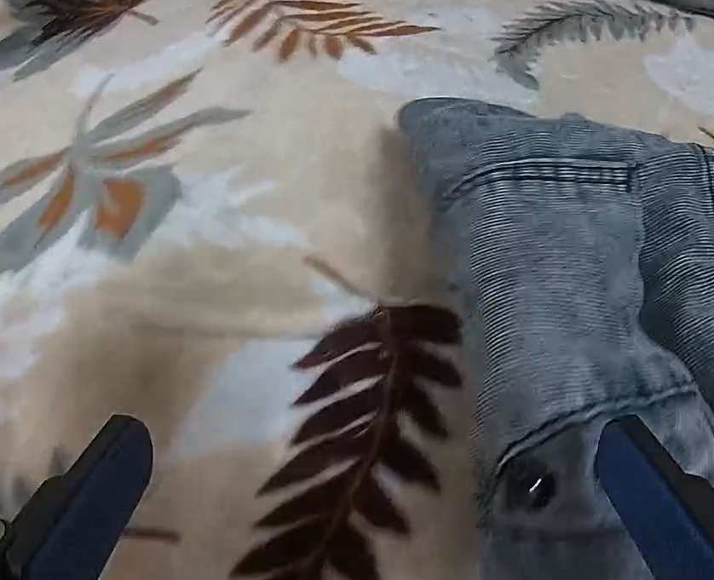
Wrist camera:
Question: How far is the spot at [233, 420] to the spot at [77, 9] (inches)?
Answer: 13.8

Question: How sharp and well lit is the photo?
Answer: Dim and slightly soft

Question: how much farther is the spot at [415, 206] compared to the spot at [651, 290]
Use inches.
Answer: 3.1

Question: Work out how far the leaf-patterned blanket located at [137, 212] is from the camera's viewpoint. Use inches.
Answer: 9.0

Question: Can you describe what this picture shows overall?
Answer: A pale, cream and tan fabric printed with leaves in brown, orange and grey fills most of the view. A folded piece of grey-blue denim with dark stitching and a shiny metal button lies on the right. Two dark blue gripper fingers reach in from the bottom corners.

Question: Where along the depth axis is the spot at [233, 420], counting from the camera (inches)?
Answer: 7.2

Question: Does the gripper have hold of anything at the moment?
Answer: No, its fingers are open and nothing is held between them.

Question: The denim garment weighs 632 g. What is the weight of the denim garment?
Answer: 632 g

